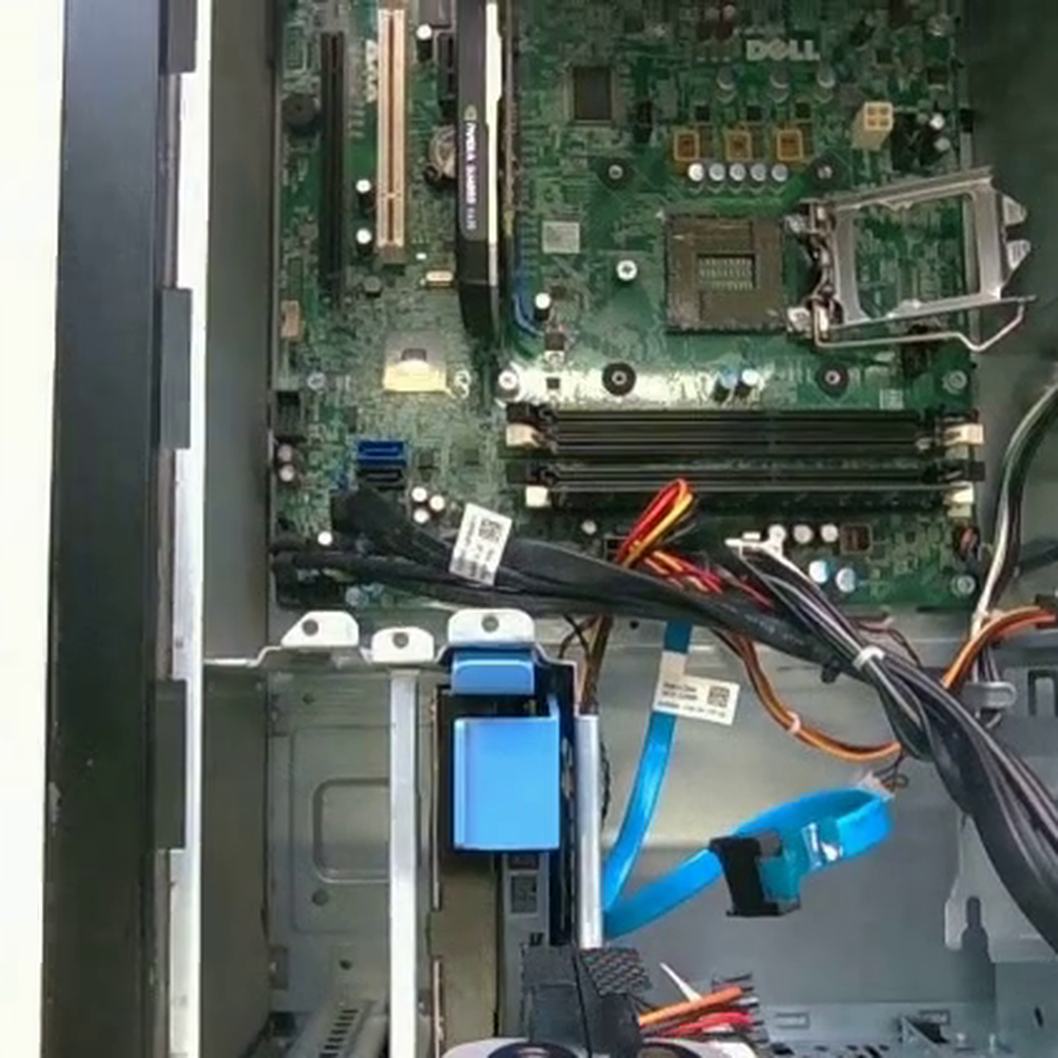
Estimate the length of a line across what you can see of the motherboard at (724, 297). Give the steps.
Real size ≈ 24.1 cm
Edge pixels: (280, 285), (989, 305)
Size in pixels = √((989 - 280)² + (305 - 285)²) = 709 px
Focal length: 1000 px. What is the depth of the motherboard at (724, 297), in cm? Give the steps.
Depth = focal length · real size / size in pixels = 1000 · 24.1 / 709 = 34.0 cm
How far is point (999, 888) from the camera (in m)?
0.30
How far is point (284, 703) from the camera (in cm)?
35.3
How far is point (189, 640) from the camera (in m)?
0.19
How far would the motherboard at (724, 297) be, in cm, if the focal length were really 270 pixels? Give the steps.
Depth = focal length · real size / size in pixels = 270 · 24.1 / 709 = 9.2 cm
